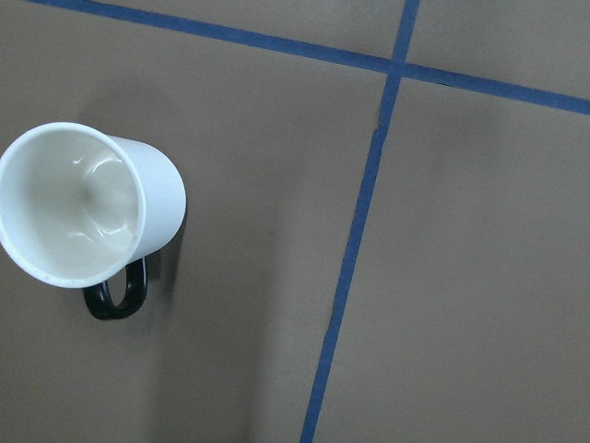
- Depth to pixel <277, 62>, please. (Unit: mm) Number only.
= 315
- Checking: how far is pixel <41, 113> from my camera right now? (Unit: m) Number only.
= 0.334
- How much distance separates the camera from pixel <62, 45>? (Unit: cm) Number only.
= 32.7
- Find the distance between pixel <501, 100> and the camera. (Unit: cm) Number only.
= 30.4
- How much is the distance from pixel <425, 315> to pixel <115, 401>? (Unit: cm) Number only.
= 26.2
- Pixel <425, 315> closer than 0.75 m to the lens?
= Yes
